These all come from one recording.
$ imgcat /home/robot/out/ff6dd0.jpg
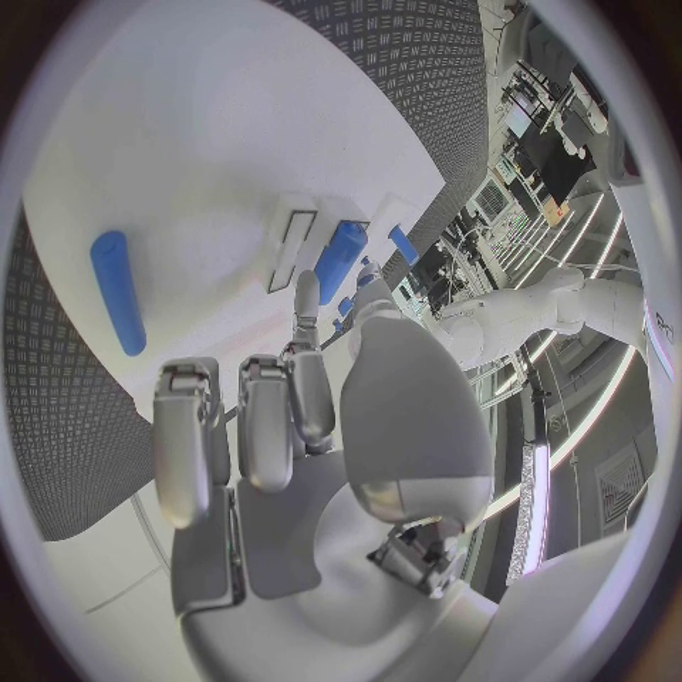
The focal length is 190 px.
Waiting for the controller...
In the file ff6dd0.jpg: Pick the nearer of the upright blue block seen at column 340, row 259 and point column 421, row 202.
upright blue block seen at column 340, row 259
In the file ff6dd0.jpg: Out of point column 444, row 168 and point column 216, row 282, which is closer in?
point column 216, row 282
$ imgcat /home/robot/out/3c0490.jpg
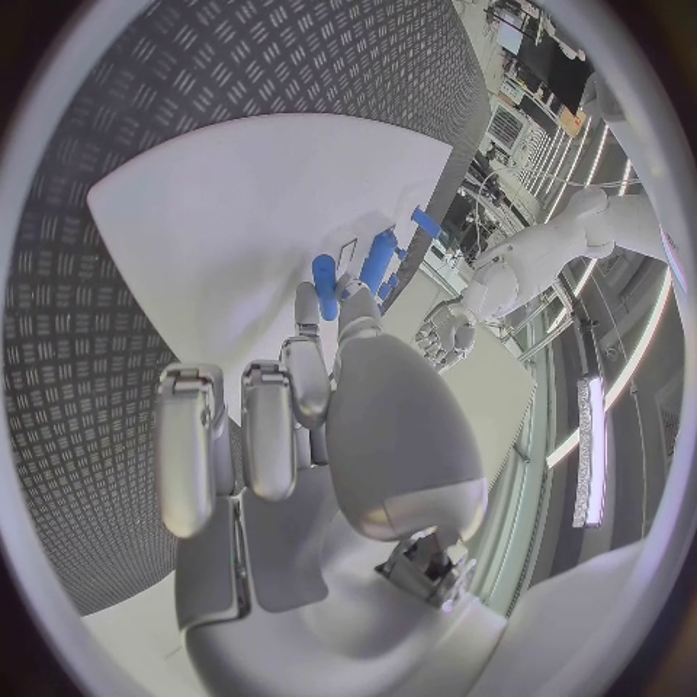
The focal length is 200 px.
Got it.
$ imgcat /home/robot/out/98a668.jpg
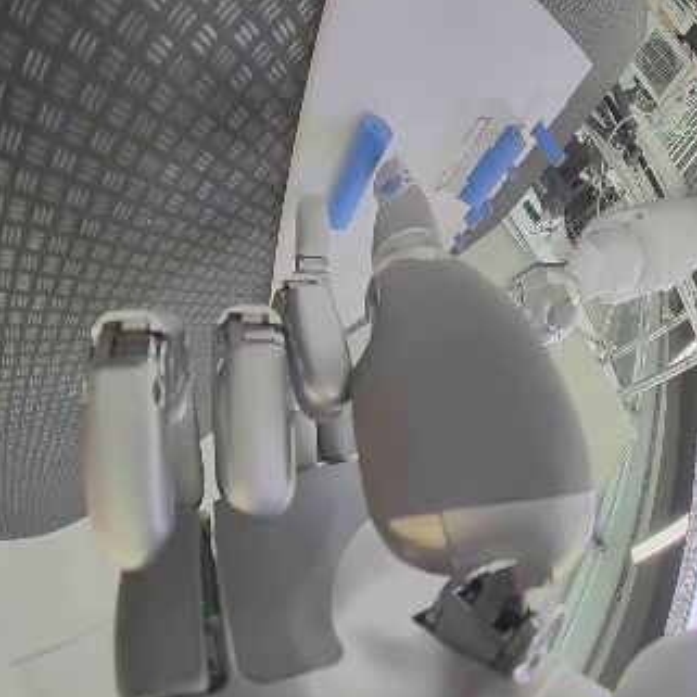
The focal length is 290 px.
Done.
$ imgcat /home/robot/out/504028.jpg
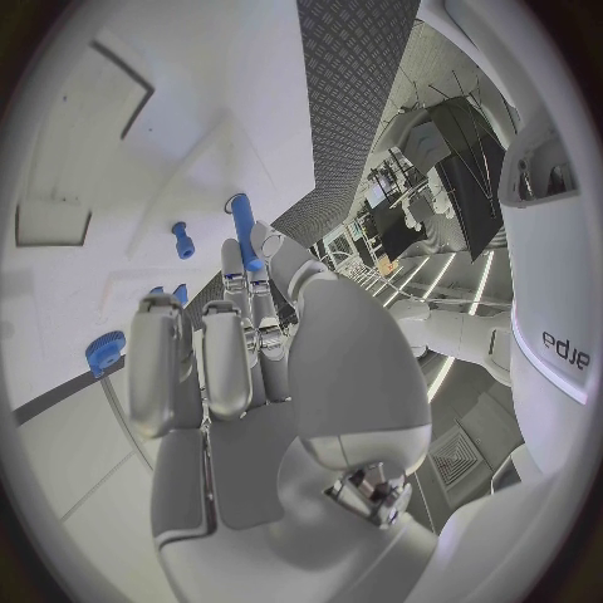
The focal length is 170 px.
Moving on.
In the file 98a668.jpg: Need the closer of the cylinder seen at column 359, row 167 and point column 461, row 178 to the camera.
cylinder seen at column 359, row 167
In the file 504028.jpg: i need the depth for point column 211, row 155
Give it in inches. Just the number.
3.3
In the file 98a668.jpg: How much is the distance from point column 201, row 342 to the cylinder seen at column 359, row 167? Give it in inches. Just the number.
5.6
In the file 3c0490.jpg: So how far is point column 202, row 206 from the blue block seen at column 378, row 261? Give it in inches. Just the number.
5.5
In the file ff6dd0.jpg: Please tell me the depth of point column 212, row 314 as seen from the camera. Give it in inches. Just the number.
4.7
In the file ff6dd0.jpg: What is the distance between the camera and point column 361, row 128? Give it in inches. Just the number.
3.4
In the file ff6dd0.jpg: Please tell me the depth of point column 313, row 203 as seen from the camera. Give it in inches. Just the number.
4.1
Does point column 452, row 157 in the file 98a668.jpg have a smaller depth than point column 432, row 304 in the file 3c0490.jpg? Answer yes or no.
Yes
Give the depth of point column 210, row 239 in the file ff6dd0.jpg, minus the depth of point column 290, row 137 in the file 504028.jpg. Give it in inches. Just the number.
-1.3
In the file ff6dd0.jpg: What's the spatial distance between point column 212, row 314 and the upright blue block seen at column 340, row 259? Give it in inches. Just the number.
3.8
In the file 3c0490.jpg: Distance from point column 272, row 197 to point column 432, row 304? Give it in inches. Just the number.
49.4
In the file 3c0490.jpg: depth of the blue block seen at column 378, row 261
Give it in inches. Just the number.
6.5
